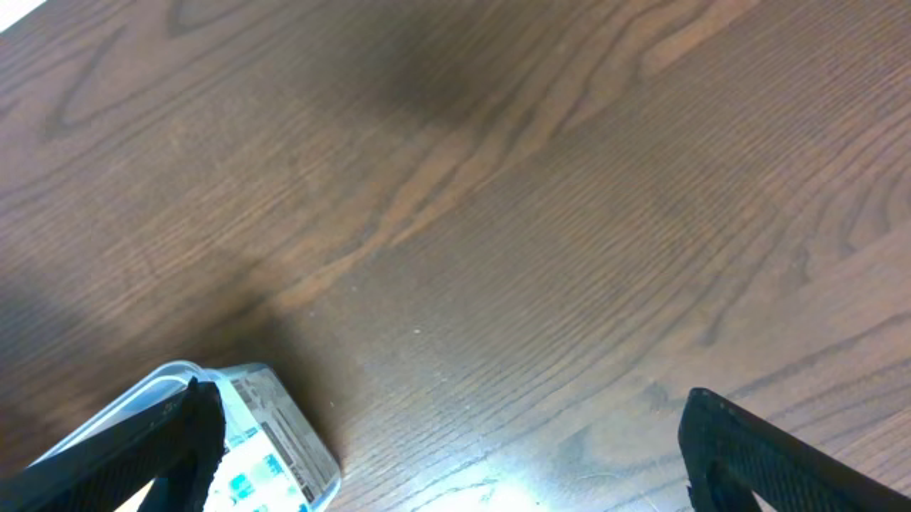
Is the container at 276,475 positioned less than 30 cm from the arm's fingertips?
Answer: Yep
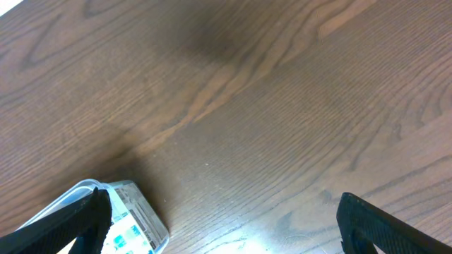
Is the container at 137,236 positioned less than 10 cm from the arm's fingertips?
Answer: Nope
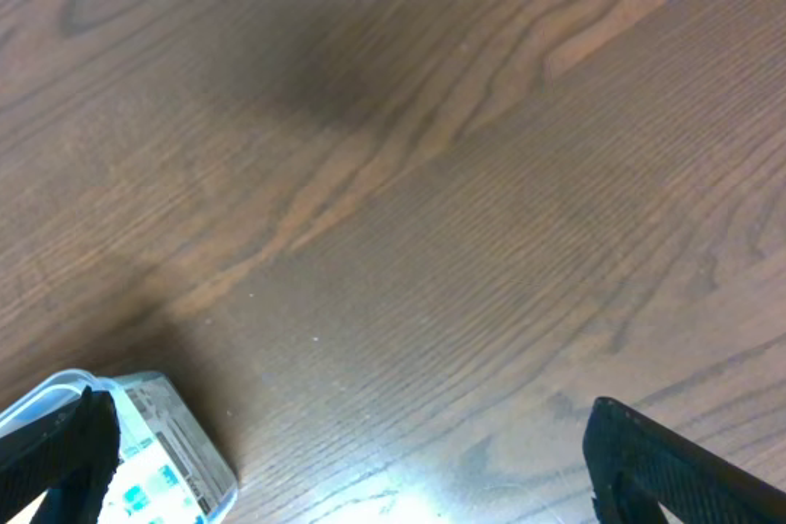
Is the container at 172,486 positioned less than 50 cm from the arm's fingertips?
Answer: Yep
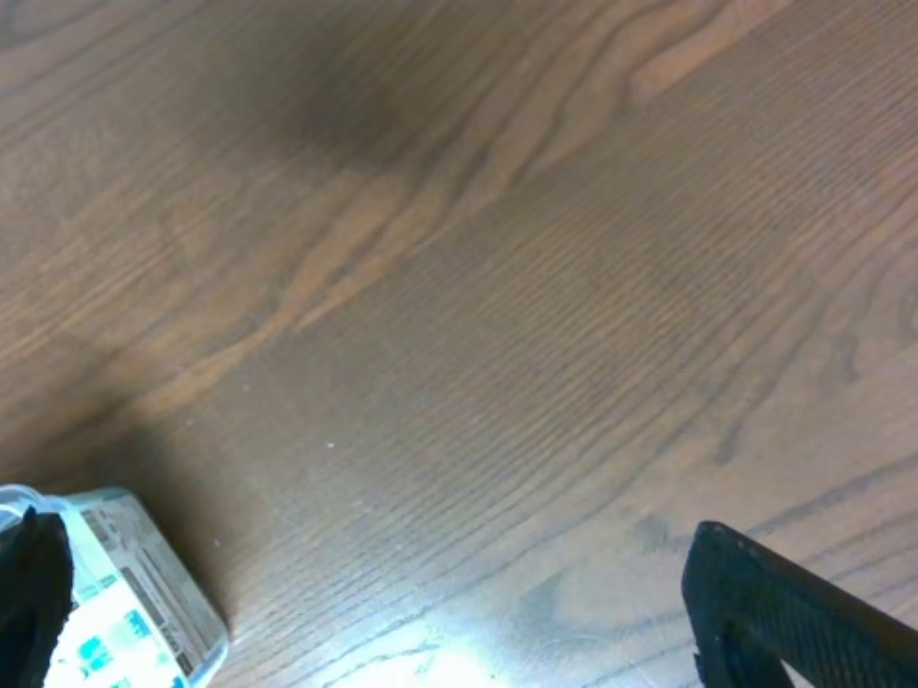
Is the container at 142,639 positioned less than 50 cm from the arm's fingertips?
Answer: Yep
